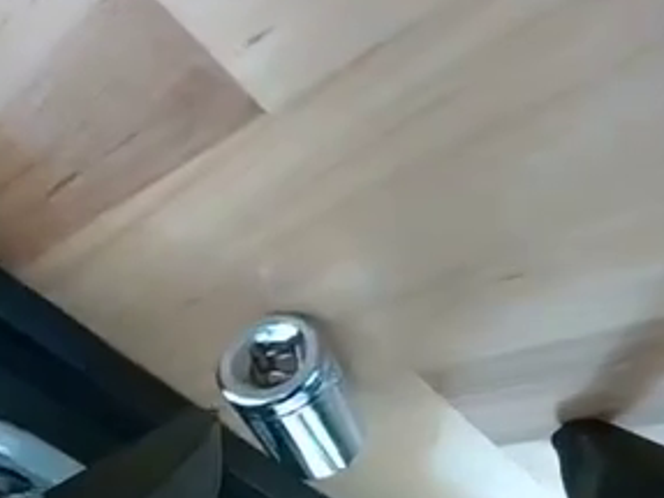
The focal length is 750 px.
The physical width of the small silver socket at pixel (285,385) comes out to 0.5 inches.
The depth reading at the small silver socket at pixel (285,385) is 3.7 inches.
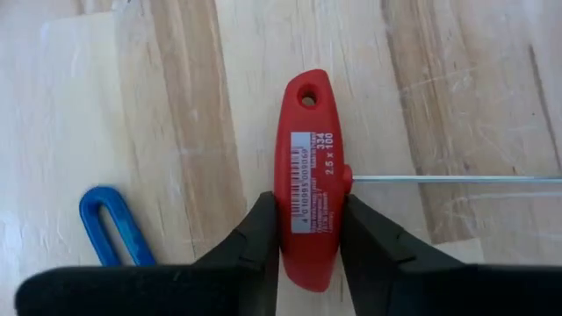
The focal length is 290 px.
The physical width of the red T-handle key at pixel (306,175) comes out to 1.0 inches.
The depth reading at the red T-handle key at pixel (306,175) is 3.4 inches.
